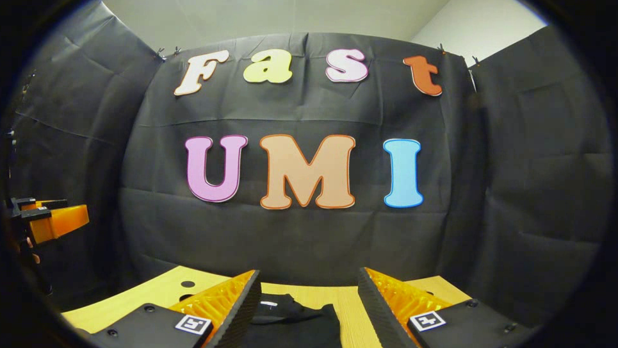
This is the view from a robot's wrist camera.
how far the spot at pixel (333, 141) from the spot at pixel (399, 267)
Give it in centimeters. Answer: 59.7 centimeters
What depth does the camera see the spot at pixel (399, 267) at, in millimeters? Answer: 681 millimeters
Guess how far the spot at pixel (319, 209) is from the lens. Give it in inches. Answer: 28.9 inches
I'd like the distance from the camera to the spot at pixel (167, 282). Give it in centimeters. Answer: 54.3 centimeters
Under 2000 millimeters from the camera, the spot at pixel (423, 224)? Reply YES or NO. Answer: YES
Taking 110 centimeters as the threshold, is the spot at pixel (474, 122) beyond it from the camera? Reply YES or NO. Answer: NO
